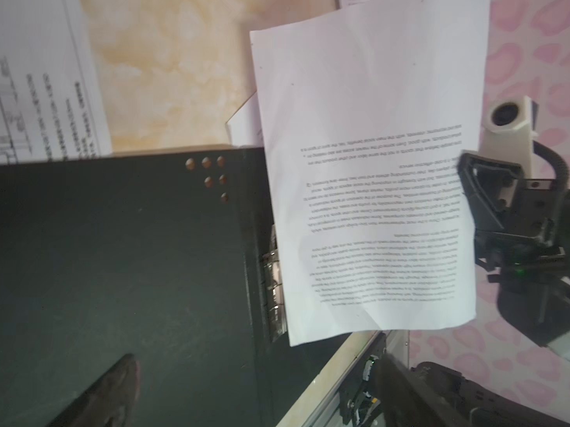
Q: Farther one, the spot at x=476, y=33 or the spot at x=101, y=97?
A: The spot at x=476, y=33
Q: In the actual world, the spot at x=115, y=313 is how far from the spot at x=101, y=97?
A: About 13.1 centimetres
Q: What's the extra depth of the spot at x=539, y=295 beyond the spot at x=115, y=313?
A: About 13.9 centimetres
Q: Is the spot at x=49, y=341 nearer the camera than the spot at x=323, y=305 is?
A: Yes
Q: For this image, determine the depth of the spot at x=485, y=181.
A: About 27.9 centimetres
